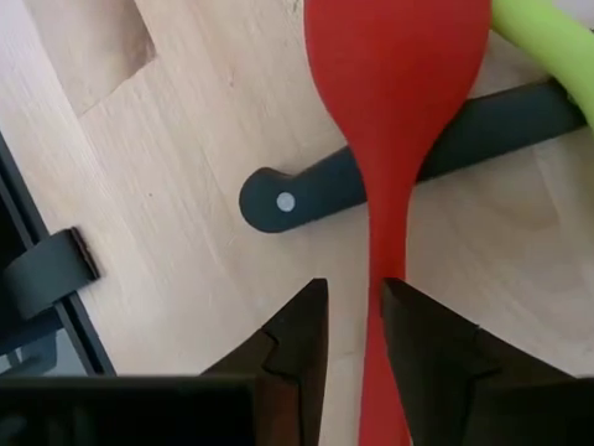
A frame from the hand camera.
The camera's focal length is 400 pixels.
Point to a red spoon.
(395, 74)
